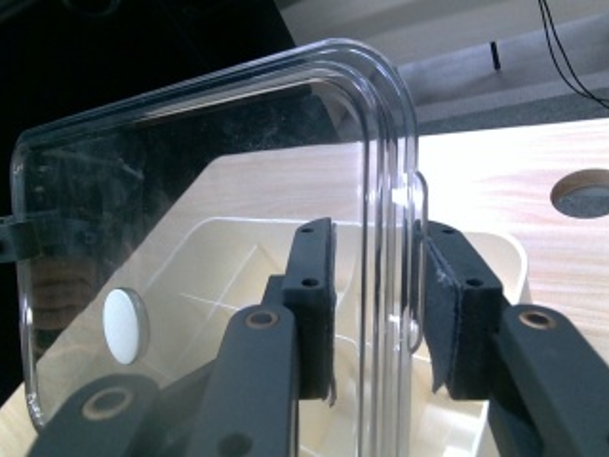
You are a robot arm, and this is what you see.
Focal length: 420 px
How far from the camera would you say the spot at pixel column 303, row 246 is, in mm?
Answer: 93 millimeters
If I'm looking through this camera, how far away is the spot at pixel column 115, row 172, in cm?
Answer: 24.9 centimeters
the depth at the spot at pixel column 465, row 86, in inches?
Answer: 62.4 inches
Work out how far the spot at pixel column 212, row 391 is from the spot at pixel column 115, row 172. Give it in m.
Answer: 0.223 meters
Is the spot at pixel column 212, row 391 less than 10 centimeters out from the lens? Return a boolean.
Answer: True
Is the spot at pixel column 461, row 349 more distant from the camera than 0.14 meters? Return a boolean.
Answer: False
